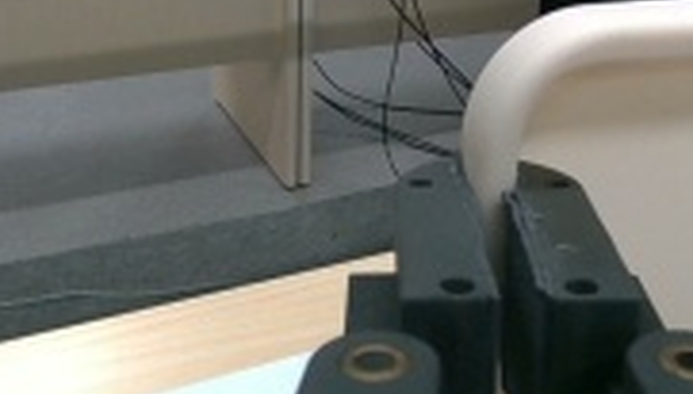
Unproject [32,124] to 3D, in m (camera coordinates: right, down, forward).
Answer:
(-0.798, -0.188, 2.180)

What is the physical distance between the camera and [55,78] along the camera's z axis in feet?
5.283

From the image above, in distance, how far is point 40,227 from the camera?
1.760 m

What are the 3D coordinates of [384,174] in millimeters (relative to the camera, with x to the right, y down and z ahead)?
(94, -56, 1965)

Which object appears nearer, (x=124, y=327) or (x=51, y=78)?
(x=124, y=327)

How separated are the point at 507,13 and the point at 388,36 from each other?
0.317 m

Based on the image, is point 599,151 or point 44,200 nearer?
point 599,151

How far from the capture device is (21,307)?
1526 mm

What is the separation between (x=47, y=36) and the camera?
1.560 meters

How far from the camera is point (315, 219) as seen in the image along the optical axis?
179.3 cm

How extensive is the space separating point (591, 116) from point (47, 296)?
154.0cm

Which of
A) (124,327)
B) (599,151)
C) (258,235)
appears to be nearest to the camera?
(599,151)

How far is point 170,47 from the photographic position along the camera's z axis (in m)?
1.666

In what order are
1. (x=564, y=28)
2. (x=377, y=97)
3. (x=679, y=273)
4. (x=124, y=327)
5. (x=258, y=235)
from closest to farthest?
(x=564, y=28) < (x=679, y=273) < (x=124, y=327) < (x=258, y=235) < (x=377, y=97)

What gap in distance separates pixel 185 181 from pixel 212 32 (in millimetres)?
407

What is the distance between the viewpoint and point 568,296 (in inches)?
2.97

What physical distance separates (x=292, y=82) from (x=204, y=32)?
0.727ft

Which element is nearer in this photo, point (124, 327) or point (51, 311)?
point (124, 327)

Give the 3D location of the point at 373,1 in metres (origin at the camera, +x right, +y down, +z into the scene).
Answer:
(0.060, -0.422, 1.780)

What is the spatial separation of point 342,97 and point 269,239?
64.2 cm

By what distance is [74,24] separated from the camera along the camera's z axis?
1567mm

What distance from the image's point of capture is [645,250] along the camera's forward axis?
0.160 meters

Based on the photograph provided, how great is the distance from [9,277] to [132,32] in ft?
1.684
